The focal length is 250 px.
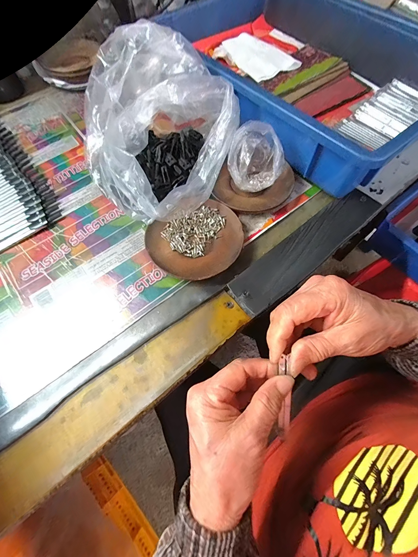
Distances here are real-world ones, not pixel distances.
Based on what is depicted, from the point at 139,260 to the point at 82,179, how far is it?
168 millimetres

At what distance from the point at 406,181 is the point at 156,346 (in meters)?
0.41

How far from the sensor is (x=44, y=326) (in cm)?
27.5

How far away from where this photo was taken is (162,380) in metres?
0.24

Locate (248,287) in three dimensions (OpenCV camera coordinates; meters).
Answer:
(0.045, 0.010, 0.278)

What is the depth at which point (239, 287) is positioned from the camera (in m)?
0.28

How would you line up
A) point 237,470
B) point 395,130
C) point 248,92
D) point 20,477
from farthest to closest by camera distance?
point 395,130
point 248,92
point 20,477
point 237,470

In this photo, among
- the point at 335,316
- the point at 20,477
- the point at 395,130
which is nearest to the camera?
the point at 335,316

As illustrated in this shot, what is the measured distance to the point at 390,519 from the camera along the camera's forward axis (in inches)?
6.63

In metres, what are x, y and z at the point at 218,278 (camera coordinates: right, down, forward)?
(0.011, 0.000, 0.294)

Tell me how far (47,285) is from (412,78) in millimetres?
622

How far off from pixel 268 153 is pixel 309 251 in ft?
0.49

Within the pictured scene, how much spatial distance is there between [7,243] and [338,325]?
0.39m

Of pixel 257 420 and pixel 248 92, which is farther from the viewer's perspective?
pixel 248 92

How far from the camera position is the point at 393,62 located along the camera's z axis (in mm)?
400

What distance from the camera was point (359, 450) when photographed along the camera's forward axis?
0.762ft

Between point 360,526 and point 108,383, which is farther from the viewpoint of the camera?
point 108,383

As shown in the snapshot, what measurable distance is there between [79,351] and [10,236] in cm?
18.7

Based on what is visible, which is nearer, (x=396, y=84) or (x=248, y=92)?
(x=248, y=92)

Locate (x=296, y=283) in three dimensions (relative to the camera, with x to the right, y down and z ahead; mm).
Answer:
(99, 6, 280)

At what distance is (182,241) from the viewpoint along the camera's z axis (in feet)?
1.00

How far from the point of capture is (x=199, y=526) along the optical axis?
0.530ft

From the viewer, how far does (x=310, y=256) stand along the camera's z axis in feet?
0.98
